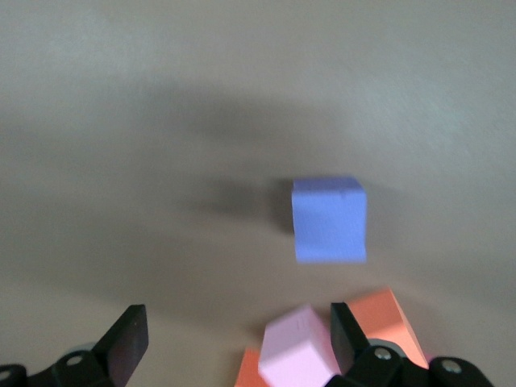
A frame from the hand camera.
- Quick one: the blue block located at <328, 205> wider than 80 millimeters? Yes or no?
- No
- Judging by the image, which way, down or up, should the blue block located at <328, 205> go to reach the orange block located at <380, 318>?
- Down
